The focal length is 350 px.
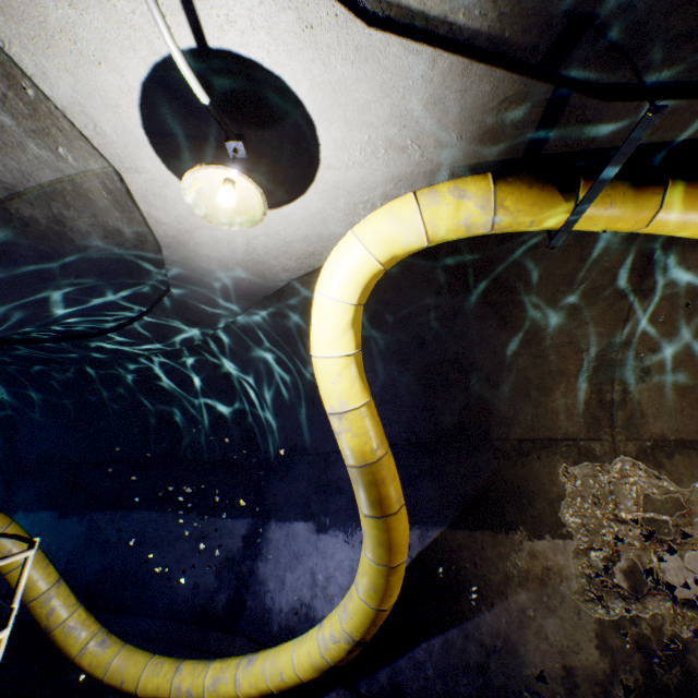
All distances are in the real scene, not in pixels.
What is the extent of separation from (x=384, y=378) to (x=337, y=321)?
5.58ft

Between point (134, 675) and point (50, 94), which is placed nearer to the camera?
point (50, 94)

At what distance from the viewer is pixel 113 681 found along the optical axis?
4.38 meters

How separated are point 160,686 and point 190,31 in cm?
648

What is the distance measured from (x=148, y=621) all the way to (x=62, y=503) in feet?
10.2

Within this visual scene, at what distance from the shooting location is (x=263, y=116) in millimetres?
2115

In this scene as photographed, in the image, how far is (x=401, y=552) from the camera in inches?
122

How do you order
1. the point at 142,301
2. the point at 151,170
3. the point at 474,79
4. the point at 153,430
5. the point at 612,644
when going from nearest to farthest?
the point at 474,79, the point at 151,170, the point at 612,644, the point at 142,301, the point at 153,430

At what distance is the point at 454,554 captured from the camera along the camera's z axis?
3639 mm

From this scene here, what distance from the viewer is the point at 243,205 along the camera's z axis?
2.24m

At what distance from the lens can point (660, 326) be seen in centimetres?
357

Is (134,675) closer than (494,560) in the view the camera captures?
No

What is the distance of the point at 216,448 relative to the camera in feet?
21.4

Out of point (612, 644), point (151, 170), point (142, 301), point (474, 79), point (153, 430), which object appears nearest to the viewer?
point (474, 79)

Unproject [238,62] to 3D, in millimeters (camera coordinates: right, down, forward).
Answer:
(-589, -1524, 1857)

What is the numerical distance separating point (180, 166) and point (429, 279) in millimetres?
2339

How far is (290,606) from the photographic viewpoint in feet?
15.8

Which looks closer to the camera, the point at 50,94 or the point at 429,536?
the point at 50,94

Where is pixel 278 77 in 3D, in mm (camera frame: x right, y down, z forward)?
(-388, -1493, 1923)

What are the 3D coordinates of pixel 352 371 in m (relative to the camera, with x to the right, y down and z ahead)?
(0.03, 0.18, 2.84)

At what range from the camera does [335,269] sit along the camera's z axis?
2.65 metres

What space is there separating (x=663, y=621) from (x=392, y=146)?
15.5 ft

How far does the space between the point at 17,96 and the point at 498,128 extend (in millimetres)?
2908
